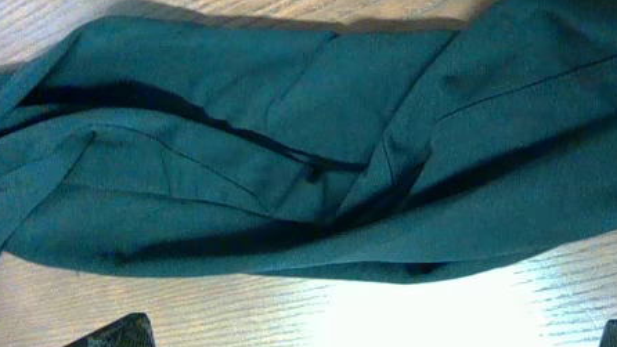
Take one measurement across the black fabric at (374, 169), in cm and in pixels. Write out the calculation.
Real span ≈ 13.9 cm
Edge pixels: (353, 34), (392, 281)
Span in pixels = √((392 − 353)² + (281 − 34)²) = 250 px
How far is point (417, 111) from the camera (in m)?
0.242
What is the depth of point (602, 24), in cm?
20.8
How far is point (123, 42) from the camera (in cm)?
28.6
